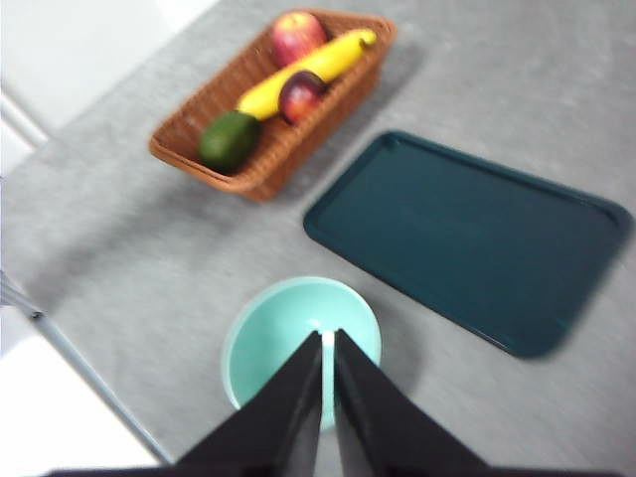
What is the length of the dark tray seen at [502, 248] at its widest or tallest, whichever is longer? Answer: The overall length of the dark tray seen at [502, 248] works out to 260mm.
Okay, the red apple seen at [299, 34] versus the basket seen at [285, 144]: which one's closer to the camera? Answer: Checking the red apple seen at [299, 34] against the basket seen at [285, 144], the one with less depth is the basket.
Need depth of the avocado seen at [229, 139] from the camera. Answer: The z-distance from the camera to the avocado seen at [229, 139] is 511mm.
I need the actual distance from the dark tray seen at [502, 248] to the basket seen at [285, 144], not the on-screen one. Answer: Measured in 3D, the distance from the dark tray seen at [502, 248] to the basket seen at [285, 144] is 232mm.
